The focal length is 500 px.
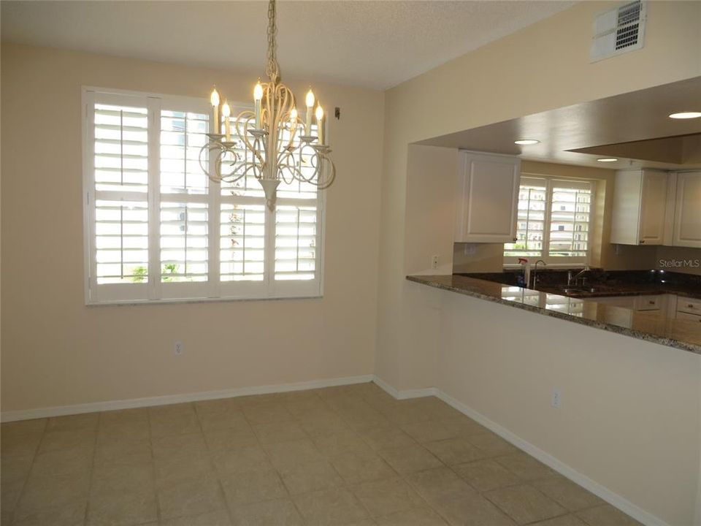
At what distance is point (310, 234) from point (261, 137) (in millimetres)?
2250

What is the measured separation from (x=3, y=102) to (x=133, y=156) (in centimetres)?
85

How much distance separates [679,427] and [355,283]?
8.63 feet

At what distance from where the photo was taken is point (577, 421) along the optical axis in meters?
2.96

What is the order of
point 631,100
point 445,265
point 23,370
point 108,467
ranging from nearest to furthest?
1. point 631,100
2. point 108,467
3. point 23,370
4. point 445,265

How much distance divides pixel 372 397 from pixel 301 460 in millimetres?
1226

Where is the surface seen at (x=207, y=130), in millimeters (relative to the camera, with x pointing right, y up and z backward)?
(-1085, 1007, -3807)

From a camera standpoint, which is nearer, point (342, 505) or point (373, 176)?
point (342, 505)

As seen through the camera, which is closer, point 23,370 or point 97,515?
point 97,515

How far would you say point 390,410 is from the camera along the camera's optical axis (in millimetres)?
3951

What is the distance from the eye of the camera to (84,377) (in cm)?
371

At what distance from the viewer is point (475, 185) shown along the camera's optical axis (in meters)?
4.20

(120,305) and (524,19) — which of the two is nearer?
(524,19)

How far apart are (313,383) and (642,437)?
101 inches

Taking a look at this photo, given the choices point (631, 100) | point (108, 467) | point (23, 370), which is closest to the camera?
point (631, 100)

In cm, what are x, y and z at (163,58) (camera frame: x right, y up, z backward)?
(-134, 147, -360)

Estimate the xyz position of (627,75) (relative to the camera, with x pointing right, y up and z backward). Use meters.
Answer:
(1.22, 0.82, -2.20)

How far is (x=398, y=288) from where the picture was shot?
4.18 metres

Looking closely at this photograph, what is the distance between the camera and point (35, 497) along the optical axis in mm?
2607

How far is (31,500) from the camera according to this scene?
258 cm

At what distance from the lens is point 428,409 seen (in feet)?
13.1

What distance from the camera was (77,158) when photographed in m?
3.53

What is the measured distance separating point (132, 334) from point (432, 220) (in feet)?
8.31
